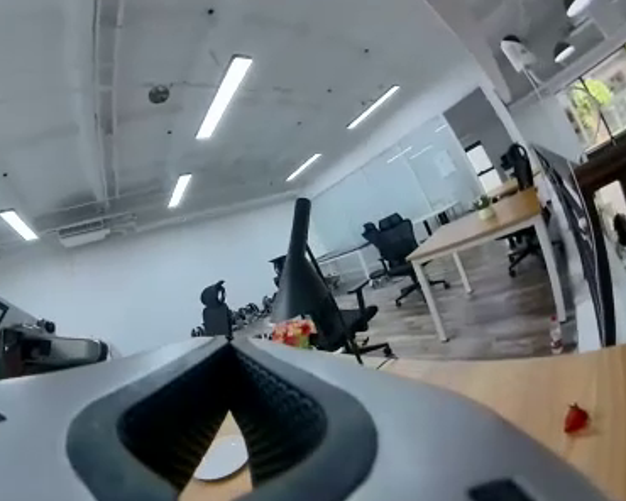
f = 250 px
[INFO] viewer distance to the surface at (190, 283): 525.9 cm
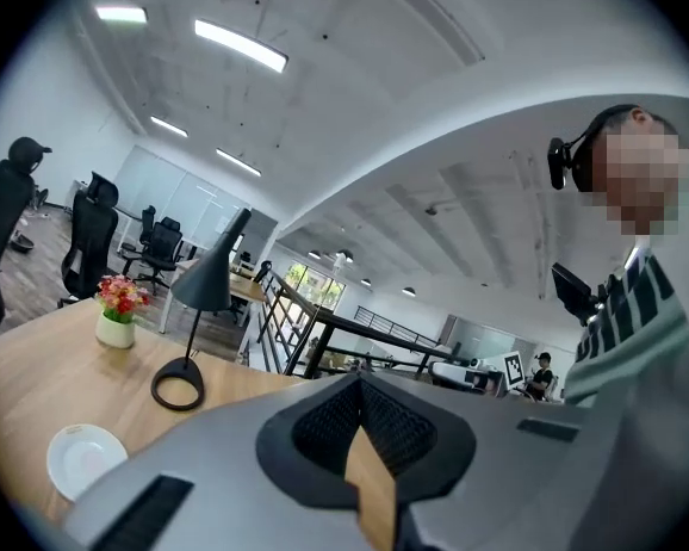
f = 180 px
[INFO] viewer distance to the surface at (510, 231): 272.4 cm
